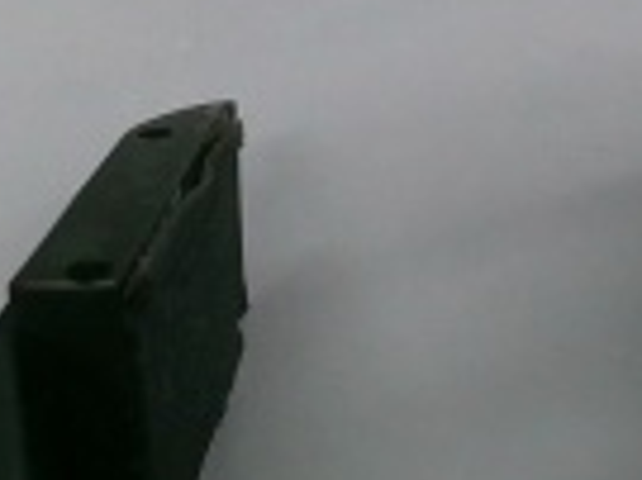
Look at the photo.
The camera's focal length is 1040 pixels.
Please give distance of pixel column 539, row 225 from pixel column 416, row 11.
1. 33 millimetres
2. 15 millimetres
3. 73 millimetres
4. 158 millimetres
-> 1
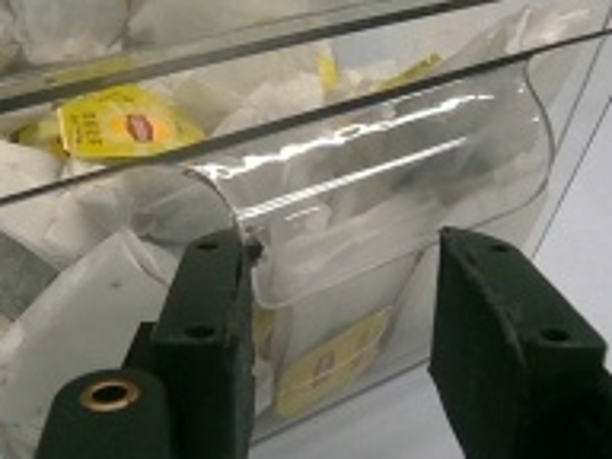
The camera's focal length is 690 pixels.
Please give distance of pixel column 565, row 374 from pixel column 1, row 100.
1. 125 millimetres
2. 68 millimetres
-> 2
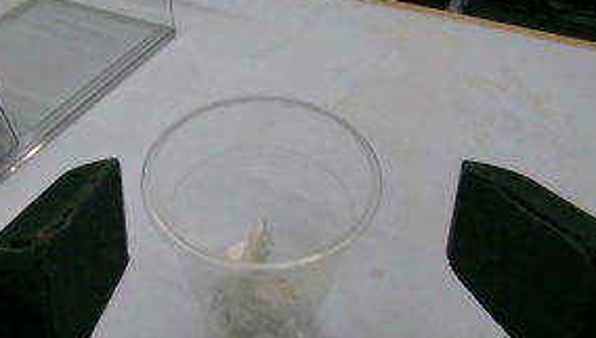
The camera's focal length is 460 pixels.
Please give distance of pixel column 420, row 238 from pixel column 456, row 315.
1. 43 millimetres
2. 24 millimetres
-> 1
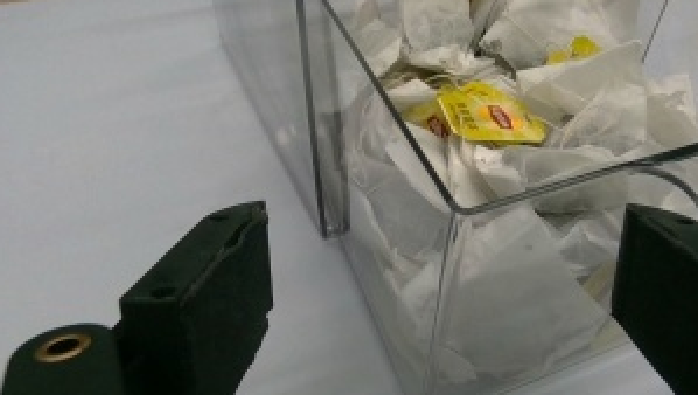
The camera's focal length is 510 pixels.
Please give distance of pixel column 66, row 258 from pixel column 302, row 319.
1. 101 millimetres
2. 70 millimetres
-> 1
